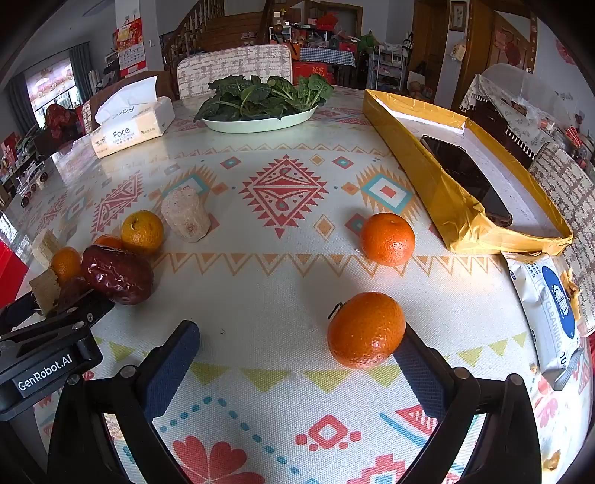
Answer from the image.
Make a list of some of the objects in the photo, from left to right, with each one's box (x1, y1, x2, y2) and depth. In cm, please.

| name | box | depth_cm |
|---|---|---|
| dark red date | [82, 245, 154, 305] | 10.4 |
| beige candy block | [161, 187, 211, 242] | 13.0 |
| green leafy vegetable | [194, 74, 334, 122] | 24.9 |
| yellow cardboard box | [363, 90, 573, 255] | 12.8 |
| black smartphone | [420, 135, 512, 227] | 21.6 |

